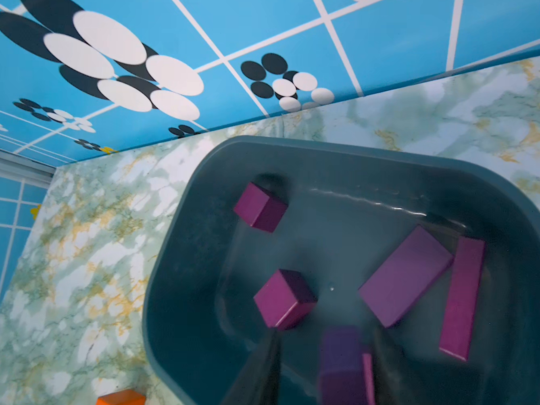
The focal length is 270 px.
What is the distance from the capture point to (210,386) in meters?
0.19

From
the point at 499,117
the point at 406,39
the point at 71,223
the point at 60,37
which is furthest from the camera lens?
the point at 71,223

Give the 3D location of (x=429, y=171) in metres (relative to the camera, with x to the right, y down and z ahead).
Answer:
(0.084, -0.015, 0.129)

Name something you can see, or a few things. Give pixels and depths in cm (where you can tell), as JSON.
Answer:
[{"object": "blue-grey plastic storage bin", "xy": [184, 243], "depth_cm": 24.0}, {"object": "small dark purple wooden block", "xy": [341, 369]}]

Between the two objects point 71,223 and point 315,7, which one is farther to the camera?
point 71,223

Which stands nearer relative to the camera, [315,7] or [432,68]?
[315,7]

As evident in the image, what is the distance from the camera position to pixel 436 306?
159 mm

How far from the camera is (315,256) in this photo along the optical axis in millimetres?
219

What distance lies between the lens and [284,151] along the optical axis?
191 mm

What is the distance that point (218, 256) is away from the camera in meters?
0.26

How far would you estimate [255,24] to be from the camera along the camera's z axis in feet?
0.71

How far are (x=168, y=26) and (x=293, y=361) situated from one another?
27.2 cm

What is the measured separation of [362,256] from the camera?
0.20m

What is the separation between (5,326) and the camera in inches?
20.36

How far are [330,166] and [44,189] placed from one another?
69.2 cm

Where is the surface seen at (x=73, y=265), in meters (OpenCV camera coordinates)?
(-0.274, 0.082, 0.451)

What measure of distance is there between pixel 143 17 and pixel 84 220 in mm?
340

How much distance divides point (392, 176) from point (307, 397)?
15.2cm
